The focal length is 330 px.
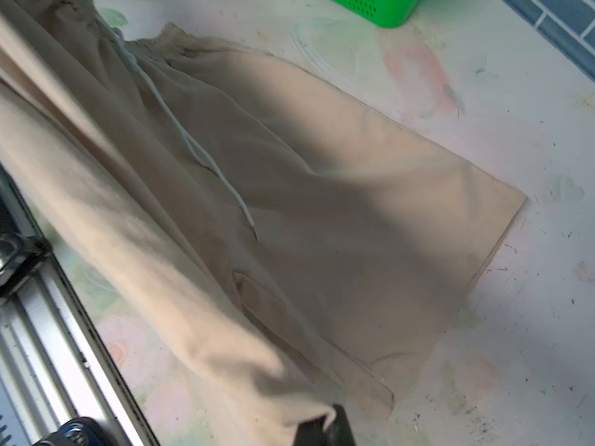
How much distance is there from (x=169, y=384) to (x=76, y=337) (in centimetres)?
12.0

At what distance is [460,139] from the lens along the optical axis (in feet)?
1.420

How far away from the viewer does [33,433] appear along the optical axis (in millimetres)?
353

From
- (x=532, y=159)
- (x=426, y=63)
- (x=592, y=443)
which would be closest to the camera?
(x=592, y=443)

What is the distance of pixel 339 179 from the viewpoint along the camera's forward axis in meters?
0.418

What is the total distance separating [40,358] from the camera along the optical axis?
0.376 metres

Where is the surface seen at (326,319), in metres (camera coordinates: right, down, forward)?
(0.034, 0.103, 0.369)

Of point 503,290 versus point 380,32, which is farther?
point 380,32

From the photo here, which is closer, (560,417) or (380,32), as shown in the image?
(560,417)

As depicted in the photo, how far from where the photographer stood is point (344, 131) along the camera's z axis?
442 millimetres

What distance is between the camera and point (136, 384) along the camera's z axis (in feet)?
1.189

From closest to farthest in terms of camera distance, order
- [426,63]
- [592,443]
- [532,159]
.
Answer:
[592,443] → [532,159] → [426,63]

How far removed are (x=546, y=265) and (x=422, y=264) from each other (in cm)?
15.3

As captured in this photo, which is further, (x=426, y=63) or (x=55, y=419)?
(x=426, y=63)

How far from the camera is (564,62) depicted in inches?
18.21

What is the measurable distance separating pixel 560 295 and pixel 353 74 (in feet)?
1.233

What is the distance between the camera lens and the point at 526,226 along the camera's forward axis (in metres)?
0.395

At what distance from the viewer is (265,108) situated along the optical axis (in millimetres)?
455

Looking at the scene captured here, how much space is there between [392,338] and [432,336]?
0.047 meters

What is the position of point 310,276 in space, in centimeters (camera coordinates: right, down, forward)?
(1.7, 5.9, 38.4)

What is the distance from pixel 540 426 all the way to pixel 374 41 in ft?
1.648

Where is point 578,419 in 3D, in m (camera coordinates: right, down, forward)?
(0.306, 0.200, 0.330)

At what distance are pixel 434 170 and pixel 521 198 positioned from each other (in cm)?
11.5
